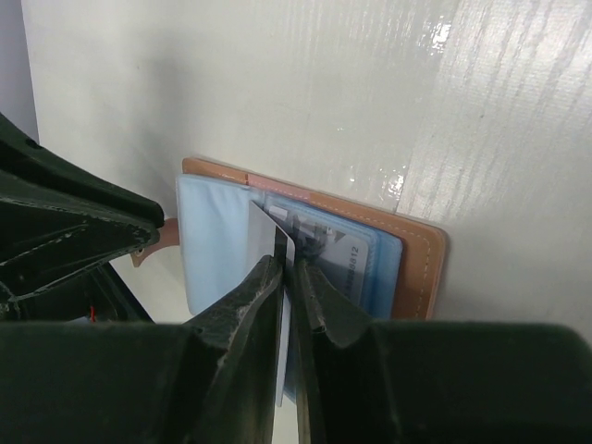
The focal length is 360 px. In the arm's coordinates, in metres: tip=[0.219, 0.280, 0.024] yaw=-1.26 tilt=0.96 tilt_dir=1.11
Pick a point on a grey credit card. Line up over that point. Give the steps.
Grey credit card: pixel (264, 232)
Going straight down, the gripper lands at: (316, 256)
Error right in the image ≈ -0.025 m
Error up in the image ≈ 0.007 m
Image right, in the arm's axes = (cos(yaw), sin(yaw)) = (cos(-1.26), sin(-1.26)) = (0.306, -0.952)
Image up, in the arm's axes = (-sin(yaw), cos(yaw)) = (0.952, 0.306)
Move = error right × image right + error up × image up = -0.025 × (0.306, -0.952) + 0.007 × (0.952, 0.306) = (-0.001, 0.026) m
Goal = tip + move = (0.219, 0.280) + (-0.001, 0.026) = (0.218, 0.306) m
Length of the move = √((-0.001)² + 0.026²) = 0.026 m
Lined up before the move (within 0.02 m)? 0.026 ≥ 0.02, so no
